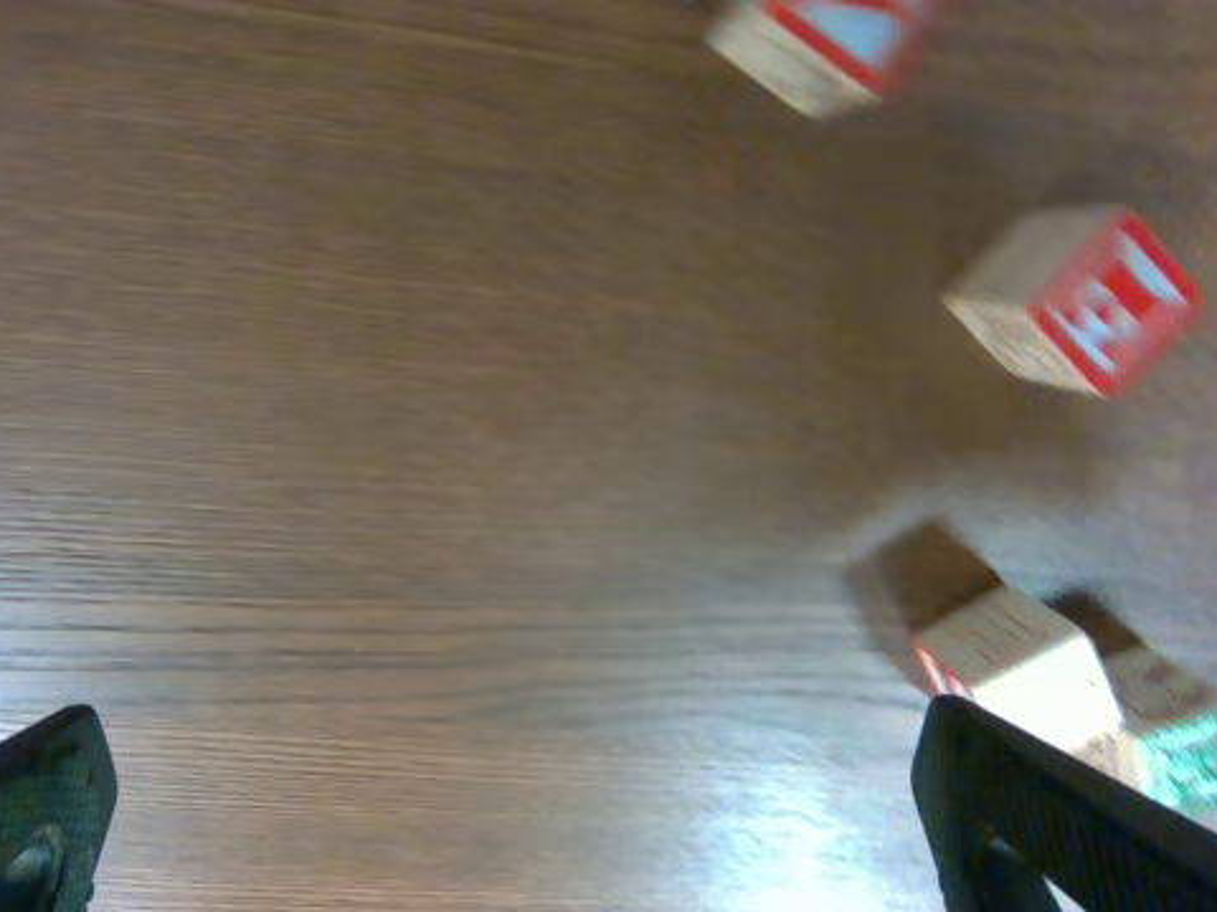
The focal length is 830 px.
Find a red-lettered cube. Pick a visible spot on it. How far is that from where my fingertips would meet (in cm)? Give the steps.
Where the fingertips would meet: at (512, 749), depth ~ 9.5 cm
Red-lettered cube: at (1078, 302), depth ~ 17.8 cm
Forward = object depth - fingertip depth = 17.8 - 9.5 = 8.3 cm
Right of the fingertips ~ 12.3 cm
Down from the fingertips ~ -6.8 cm
Distance = sqrt(forward**2 + right**2 + down**2) = sqrt(8.3**2 + 12.3**2 + (-6.8)**2) = 16.3 cm
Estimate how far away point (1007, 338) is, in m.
0.195
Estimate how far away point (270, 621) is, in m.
0.214
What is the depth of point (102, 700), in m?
0.216
